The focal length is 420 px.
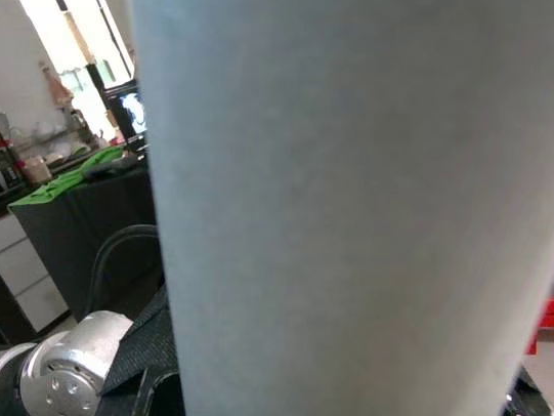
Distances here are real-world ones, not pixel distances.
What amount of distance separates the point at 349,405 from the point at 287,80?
46 millimetres

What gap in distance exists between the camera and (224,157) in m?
0.056

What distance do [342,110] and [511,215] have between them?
24mm

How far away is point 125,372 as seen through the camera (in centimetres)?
6.8

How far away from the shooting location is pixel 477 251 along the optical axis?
0.169 ft

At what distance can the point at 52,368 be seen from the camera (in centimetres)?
27.1

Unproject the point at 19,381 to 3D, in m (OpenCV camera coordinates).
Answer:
(-0.176, 0.119, 0.275)

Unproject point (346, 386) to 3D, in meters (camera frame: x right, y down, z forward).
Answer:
(0.009, 0.024, 0.057)

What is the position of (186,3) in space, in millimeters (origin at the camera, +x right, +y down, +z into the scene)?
(-13, -29, 57)

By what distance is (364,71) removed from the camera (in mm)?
53

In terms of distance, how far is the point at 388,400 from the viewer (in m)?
0.058

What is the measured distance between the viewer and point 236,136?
0.182 ft

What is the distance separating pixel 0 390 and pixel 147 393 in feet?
0.943

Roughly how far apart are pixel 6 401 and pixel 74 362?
0.058 meters

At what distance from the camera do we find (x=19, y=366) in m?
0.280

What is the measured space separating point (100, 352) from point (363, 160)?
27.5 centimetres

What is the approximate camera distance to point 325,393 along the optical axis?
0.189 ft

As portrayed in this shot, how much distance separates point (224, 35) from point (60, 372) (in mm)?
287
